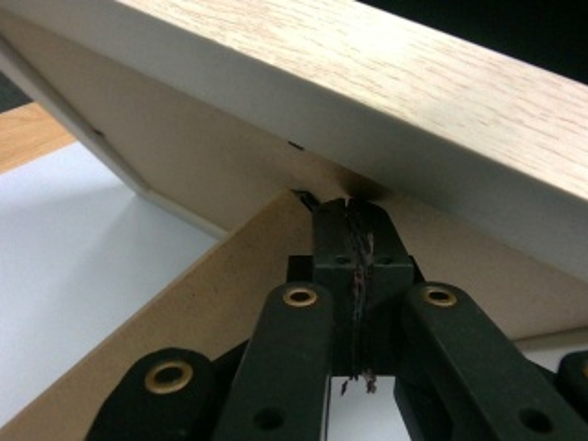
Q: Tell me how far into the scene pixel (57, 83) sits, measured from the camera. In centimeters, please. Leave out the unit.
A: 18.9
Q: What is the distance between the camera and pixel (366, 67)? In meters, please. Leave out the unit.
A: 0.085
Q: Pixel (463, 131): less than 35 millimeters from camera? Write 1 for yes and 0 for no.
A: 0
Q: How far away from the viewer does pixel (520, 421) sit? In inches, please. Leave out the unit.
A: 1.8
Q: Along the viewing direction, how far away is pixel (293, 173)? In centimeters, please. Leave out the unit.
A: 14.3
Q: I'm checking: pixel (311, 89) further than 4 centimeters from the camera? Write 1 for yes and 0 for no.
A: 1
